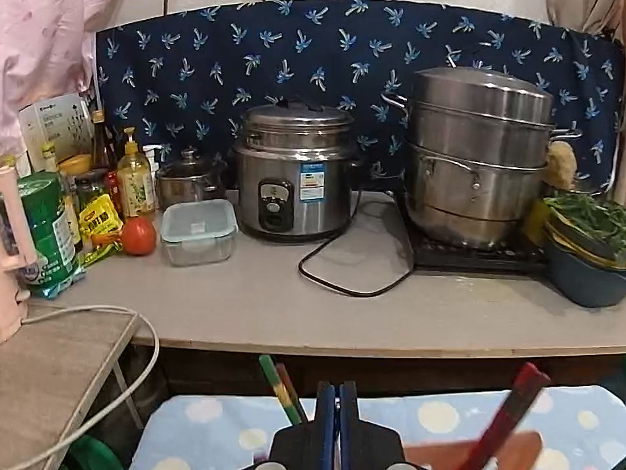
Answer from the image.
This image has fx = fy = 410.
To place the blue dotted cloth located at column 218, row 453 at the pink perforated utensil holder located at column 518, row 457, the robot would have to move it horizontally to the right in the image.
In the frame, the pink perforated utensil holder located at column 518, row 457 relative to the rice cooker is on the right.
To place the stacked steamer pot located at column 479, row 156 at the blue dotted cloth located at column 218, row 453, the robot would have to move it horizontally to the left in the image.
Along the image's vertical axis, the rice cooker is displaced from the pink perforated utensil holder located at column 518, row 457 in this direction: up.
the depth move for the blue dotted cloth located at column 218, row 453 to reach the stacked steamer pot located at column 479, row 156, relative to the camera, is farther
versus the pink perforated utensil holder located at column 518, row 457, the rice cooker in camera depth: farther
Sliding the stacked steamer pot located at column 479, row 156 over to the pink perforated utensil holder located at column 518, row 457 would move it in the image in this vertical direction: down.
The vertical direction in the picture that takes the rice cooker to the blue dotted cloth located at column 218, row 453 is down.
